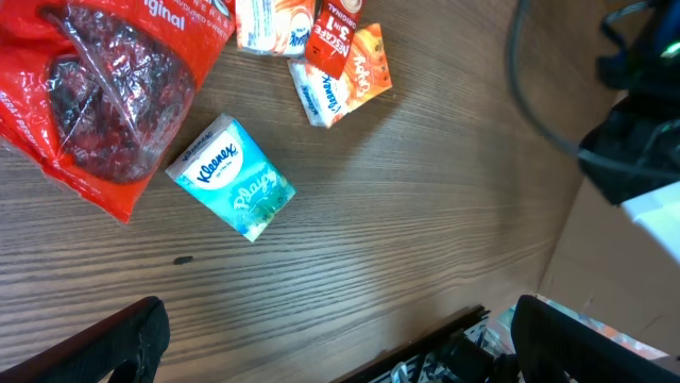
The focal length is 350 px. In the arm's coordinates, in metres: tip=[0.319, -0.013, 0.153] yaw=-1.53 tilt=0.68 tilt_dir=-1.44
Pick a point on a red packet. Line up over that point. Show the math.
Red packet: at (329, 44)
Spot straight below the gripper: (182, 173)
Error right in the picture ≈ 0.101 m
Error up in the picture ≈ 0.069 m
Picture right, in the arm's axes = (cos(yaw), sin(yaw)) = (cos(-1.53), sin(-1.53)) = (0.041, -0.999)
Picture up, in the arm's axes = (-sin(yaw), cos(yaw)) = (0.999, 0.041)
Move = error right · picture right + error up · picture up = 0.101 · (0.041, -0.999) + 0.069 · (0.999, 0.041) = (0.073, -0.098) m
New position = tip + move = (0.319, -0.013) + (0.073, -0.098) = (0.392, -0.111) m
Length of the move = √(0.073² + (-0.098)²) = 0.122 m
Lined up already (within 0.02 m)? 0.122 ≥ 0.02, so no
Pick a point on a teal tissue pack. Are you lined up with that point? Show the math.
Teal tissue pack: at (223, 170)
Spot straight below the gripper: (182, 173)
Error right in the picture ≈ 0.022 m
Error up in the picture ≈ -0.002 m
Picture right, in the arm's axes = (cos(yaw), sin(yaw)) = (cos(-1.53), sin(-1.53)) = (0.041, -0.999)
Picture up, in the arm's axes = (-sin(yaw), cos(yaw)) = (0.999, 0.041)
Move = error right · picture right + error up · picture up = 0.022 · (0.041, -0.999) + (-0.002) · (0.999, 0.041) = (-0.001, -0.022) m
New position = tip + move = (0.319, -0.013) + (-0.001, -0.022) = (0.318, -0.035) m
Length of the move = √((-0.001)² + (-0.022)²) = 0.022 m
Lined up (within 0.02 m)? 0.022 ≥ 0.02, so no
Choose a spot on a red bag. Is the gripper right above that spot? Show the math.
Red bag: at (107, 62)
Spot straight below the gripper: (182, 173)
Error right in the picture ≈ -0.028 m
Error up in the picture ≈ 0.061 m
Picture right, in the arm's axes = (cos(yaw), sin(yaw)) = (cos(-1.53), sin(-1.53)) = (0.041, -0.999)
Picture up, in the arm's axes = (-sin(yaw), cos(yaw)) = (0.999, 0.041)
Move = error right · picture right + error up · picture up = -0.028 · (0.041, -0.999) + 0.061 · (0.999, 0.041) = (0.060, 0.030) m
New position = tip + move = (0.319, -0.013) + (0.060, 0.030) = (0.379, 0.017) m
Length of the move = √(0.060² + 0.030²) = 0.067 m
Lined up (within 0.02 m)? 0.067 ≥ 0.02, so no
